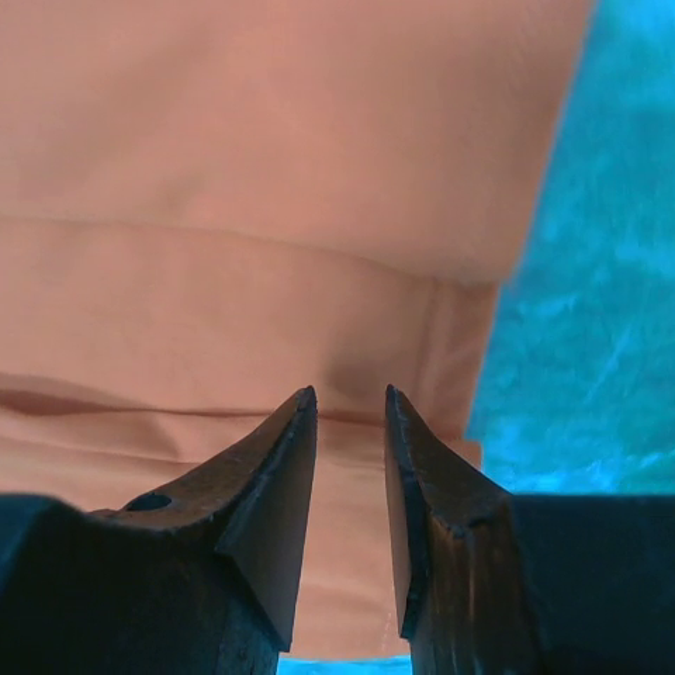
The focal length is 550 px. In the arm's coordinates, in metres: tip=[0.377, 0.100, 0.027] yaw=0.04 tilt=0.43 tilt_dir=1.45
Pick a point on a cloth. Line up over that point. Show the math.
Cloth: at (189, 141)
Going straight down, the gripper lands at: (347, 377)
Error right in the image ~ -0.035 m
Error up in the image ~ 0.066 m
Image right, in the arm's axes = (cos(yaw), sin(yaw)) = (cos(0.04), sin(0.04)) = (0.999, 0.040)
Image up, in the arm's axes = (-sin(yaw), cos(yaw)) = (-0.040, 0.999)
Move = error right * image right + error up * image up = -0.035 * (0.999, 0.040) + 0.066 * (-0.040, 0.999) = (-0.038, 0.065) m
Goal = tip + move = (0.377, 0.100) + (-0.038, 0.065) = (0.339, 0.165) m
Length of the move = sqrt((-0.038)**2 + 0.065**2) = 0.075 m
Already lined up (within 0.02 m)? 0.075 >= 0.02, so no
